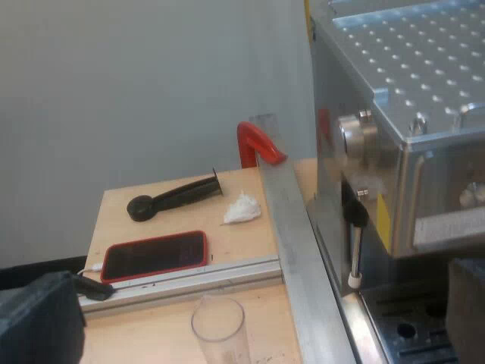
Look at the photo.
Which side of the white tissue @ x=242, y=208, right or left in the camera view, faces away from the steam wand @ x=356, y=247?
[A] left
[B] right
A

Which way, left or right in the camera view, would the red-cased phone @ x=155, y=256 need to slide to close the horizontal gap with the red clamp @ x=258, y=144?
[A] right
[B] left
A

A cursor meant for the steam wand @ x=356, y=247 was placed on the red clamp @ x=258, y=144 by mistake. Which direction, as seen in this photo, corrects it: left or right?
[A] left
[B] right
B

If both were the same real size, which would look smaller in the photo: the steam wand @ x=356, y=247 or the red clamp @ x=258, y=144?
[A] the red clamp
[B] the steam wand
A

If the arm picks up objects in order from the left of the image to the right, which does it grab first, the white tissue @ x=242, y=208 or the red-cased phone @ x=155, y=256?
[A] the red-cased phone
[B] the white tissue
A

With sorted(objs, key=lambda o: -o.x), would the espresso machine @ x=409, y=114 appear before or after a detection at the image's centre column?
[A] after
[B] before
B

